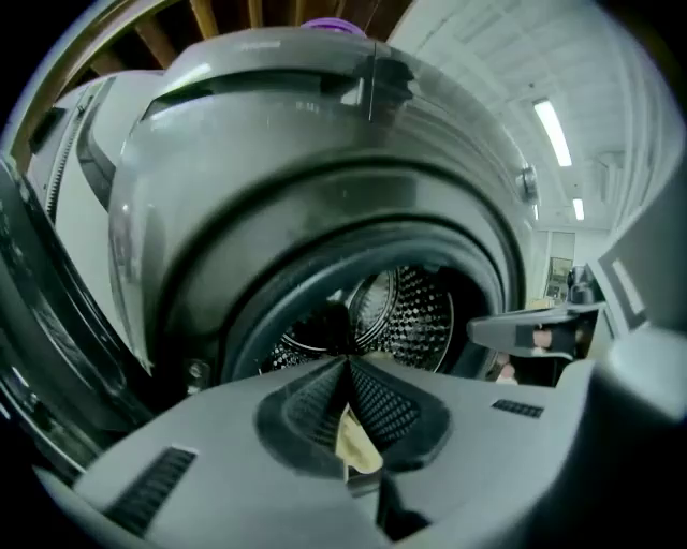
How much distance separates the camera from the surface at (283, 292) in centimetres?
10.4 centimetres

